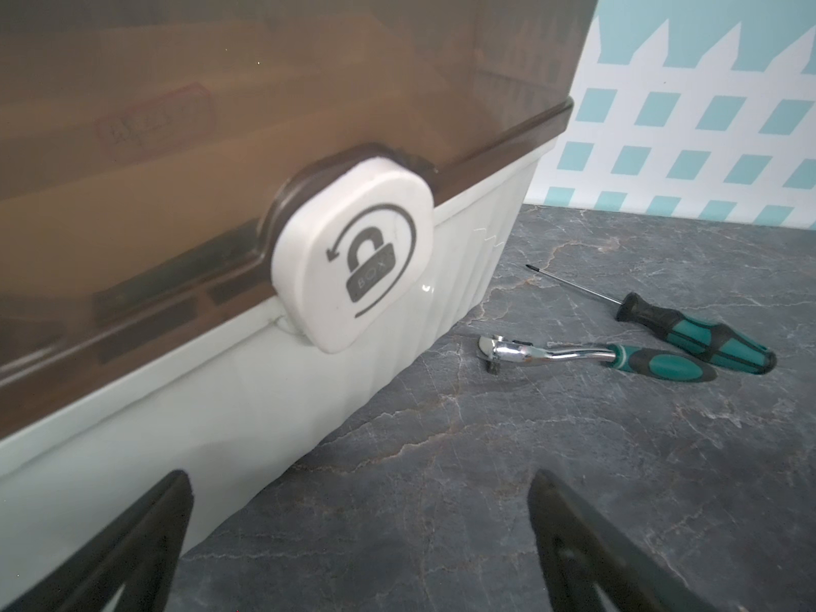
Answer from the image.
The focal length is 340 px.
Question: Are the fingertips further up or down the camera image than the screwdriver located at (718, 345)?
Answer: The fingertips are further down in the camera image.

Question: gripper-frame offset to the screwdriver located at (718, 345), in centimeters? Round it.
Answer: Move the gripper 24 cm to the right, 4 cm down and 13 cm forward.

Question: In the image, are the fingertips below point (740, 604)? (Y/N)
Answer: N.

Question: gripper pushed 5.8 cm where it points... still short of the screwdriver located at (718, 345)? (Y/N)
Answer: Y

